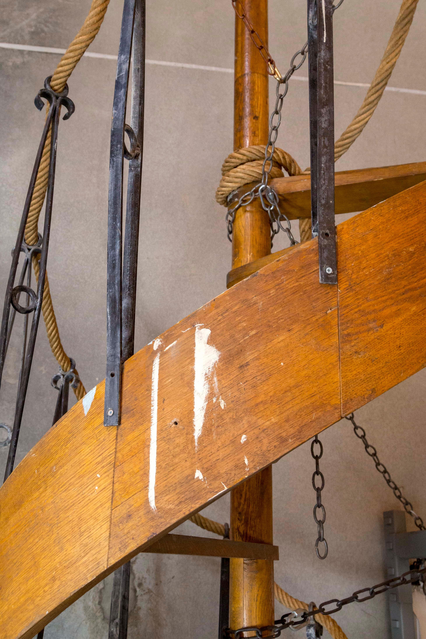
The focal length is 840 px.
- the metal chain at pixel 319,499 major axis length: 0.22 meters
